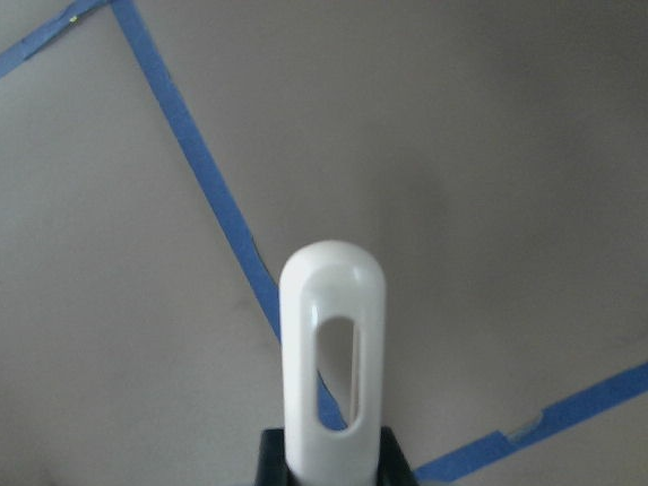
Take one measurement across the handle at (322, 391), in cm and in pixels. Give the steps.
Physical size ≈ 2.5 cm
Edges: (284, 391), (380, 391)
Apparent size = 380 − 284 = 96 px
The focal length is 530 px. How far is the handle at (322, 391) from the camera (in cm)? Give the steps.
Distance from the camera = focal length × physical size / apparent size = 530 × 2.5 / 96 = 13.8 cm
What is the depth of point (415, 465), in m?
0.20
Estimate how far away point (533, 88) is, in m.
0.20
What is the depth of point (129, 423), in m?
0.22
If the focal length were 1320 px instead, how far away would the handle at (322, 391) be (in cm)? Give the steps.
Distance from the camera = focal length × physical size / apparent size = 1320 × 2.5 / 96 = 34.4 cm
